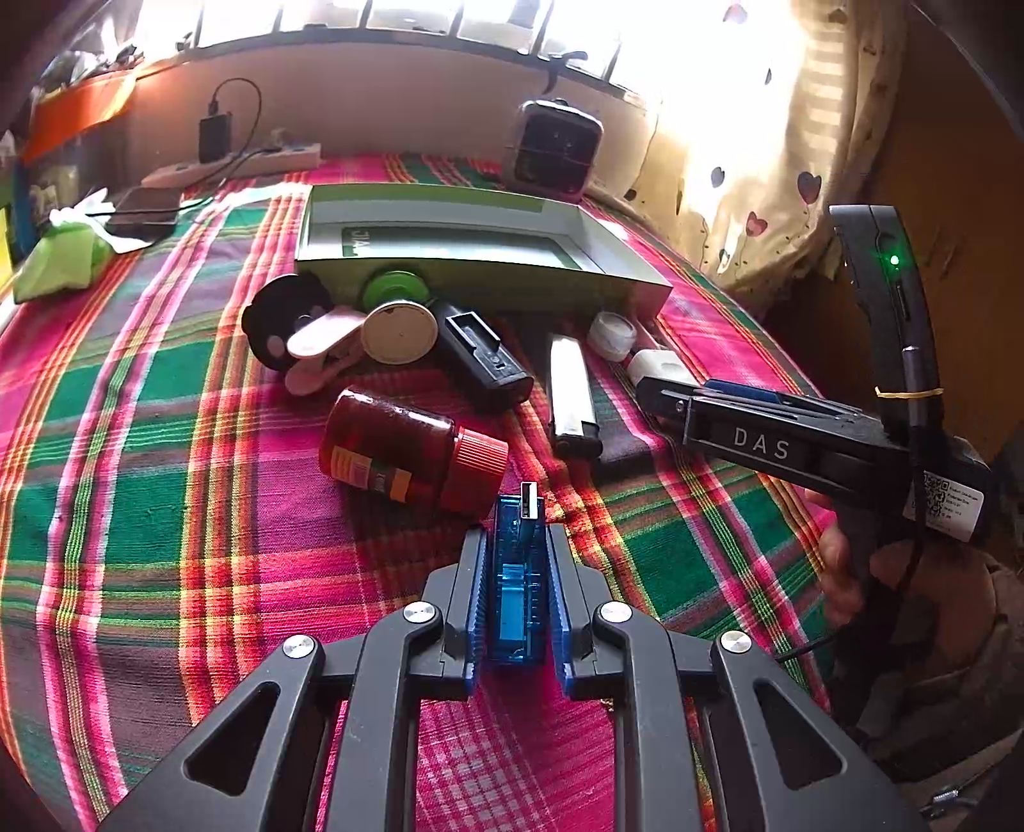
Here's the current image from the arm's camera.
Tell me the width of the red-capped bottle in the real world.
2.9 cm, roughly.
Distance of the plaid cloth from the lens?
9.5 cm or so.
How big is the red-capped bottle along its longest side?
Somewhere around 5.6 cm.
